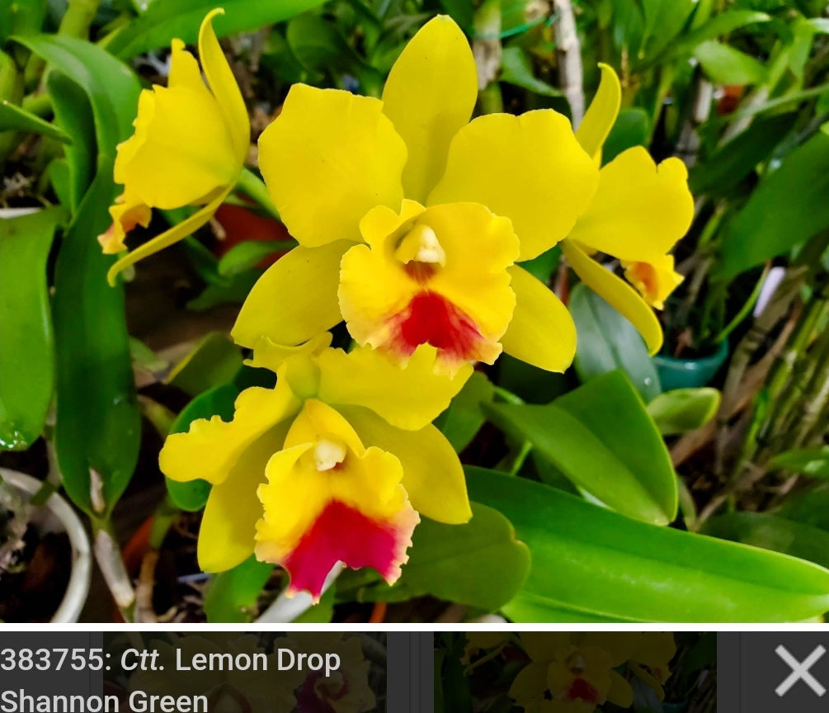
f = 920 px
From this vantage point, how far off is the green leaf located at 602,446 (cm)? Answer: 24.5
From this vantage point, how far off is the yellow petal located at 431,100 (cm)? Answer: 18.9
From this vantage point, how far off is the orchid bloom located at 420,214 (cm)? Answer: 18.8
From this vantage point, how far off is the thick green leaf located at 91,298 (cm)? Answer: 24.7
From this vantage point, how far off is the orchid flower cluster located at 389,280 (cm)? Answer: 18.4
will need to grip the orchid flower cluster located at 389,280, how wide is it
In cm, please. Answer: 13.6
